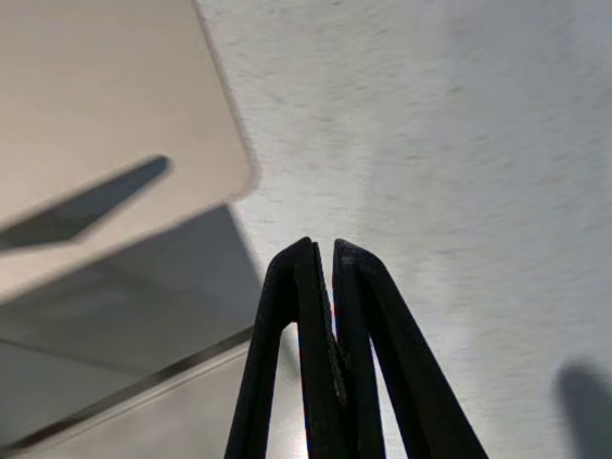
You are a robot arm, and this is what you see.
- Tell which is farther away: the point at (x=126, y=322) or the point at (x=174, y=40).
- the point at (x=126, y=322)
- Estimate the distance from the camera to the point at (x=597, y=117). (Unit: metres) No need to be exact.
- 0.44 m
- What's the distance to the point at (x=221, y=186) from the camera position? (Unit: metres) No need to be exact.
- 0.47 m
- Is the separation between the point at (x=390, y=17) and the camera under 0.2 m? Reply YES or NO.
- NO
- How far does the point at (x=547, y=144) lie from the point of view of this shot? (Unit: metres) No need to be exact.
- 0.44 m
